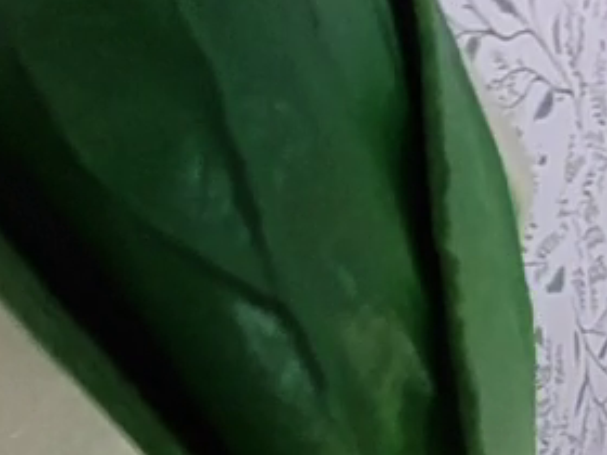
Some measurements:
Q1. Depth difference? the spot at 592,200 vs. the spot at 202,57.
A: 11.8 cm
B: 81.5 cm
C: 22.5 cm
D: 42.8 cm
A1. D

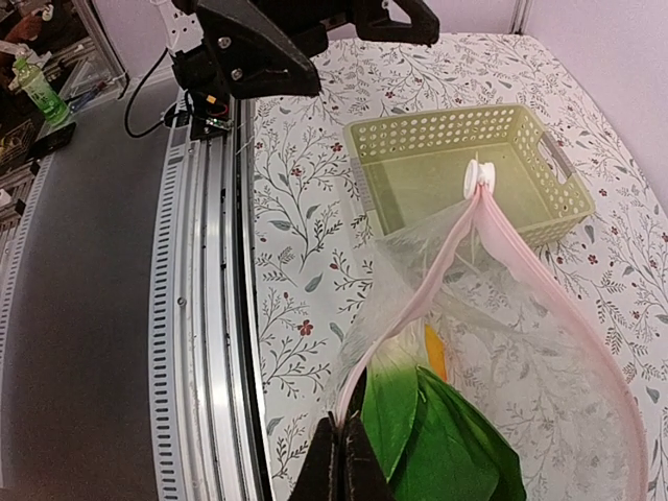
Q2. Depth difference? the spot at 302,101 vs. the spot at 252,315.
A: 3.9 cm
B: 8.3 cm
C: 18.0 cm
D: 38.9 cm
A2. C

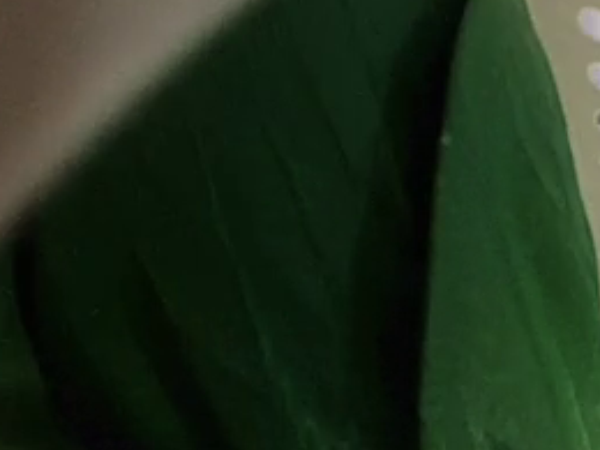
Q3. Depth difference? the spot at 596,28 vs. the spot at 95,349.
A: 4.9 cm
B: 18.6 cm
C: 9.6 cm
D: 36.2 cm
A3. A

